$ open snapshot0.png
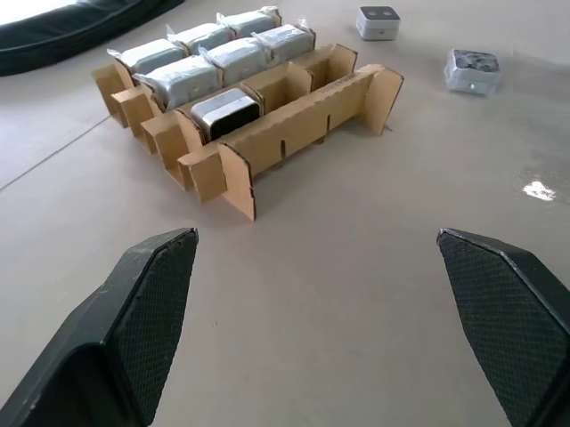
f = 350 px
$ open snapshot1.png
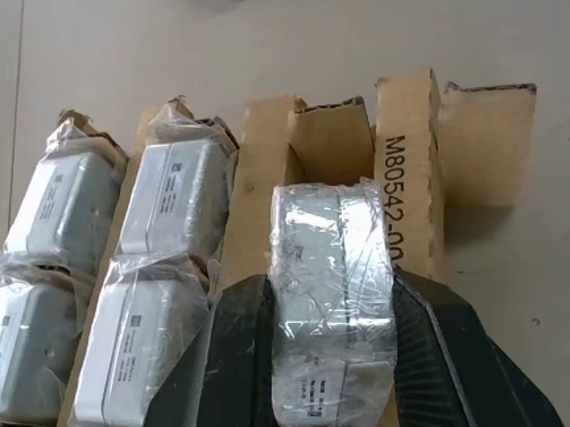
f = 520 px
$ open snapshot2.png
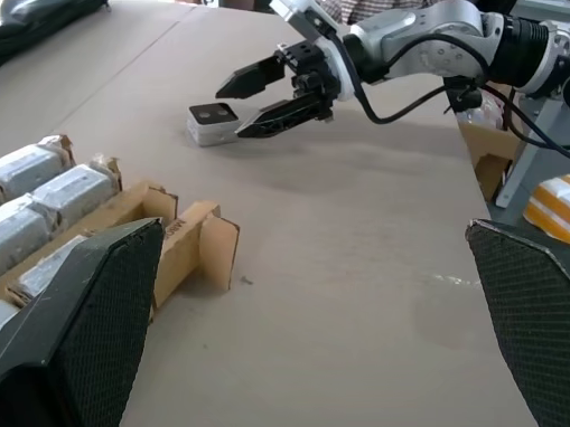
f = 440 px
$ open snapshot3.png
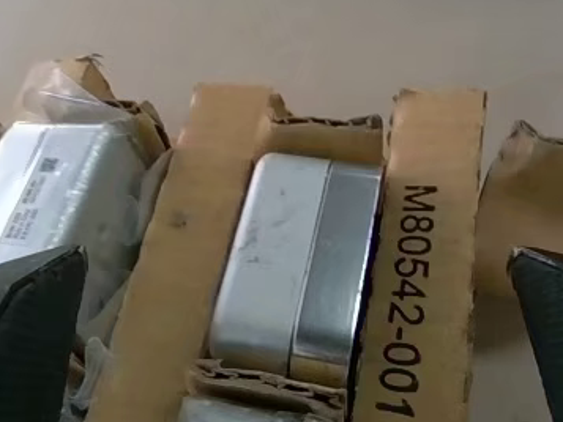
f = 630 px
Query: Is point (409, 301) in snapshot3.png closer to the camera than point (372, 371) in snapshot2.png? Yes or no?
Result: yes
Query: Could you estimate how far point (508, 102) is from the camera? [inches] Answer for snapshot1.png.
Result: about 5.4 inches
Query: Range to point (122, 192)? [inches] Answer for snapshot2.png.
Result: about 10.7 inches
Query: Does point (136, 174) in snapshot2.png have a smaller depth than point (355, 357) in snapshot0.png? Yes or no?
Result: no
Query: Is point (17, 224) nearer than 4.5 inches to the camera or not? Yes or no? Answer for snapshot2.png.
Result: no
